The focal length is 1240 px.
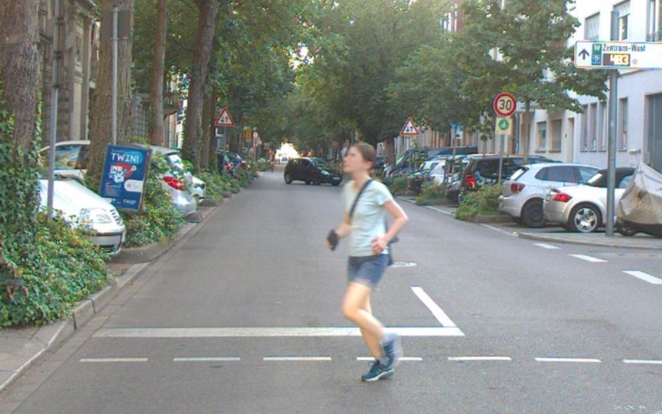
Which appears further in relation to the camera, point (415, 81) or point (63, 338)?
point (415, 81)

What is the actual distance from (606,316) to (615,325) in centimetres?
52

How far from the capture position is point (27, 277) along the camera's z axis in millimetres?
10437

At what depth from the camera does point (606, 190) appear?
1008 inches

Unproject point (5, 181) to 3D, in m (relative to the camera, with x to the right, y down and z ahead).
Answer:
(-2.89, -0.22, 11.40)

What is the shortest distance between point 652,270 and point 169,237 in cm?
726

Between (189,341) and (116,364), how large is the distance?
1.16 metres

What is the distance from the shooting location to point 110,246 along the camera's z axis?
1503 cm

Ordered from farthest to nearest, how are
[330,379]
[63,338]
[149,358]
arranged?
[63,338], [149,358], [330,379]

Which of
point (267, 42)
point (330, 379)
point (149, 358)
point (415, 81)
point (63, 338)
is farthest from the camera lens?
point (415, 81)

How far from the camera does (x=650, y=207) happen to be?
23.3 m

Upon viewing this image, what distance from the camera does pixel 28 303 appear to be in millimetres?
10361

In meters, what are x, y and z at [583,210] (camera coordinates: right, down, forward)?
(5.28, 0.08, 25.73)

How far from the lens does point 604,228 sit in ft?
87.7

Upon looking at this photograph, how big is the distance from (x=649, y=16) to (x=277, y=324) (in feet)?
102

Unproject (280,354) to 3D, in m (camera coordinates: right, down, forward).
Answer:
(-0.37, 1.05, 9.44)

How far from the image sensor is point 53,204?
13.6m

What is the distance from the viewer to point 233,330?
1067 cm

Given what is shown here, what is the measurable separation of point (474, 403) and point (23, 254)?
4.75 m

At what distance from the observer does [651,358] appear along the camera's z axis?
30.6 feet

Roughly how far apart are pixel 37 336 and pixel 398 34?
182 feet

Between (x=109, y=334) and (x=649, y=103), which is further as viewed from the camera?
(x=649, y=103)

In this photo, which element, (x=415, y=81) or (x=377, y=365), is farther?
(x=415, y=81)
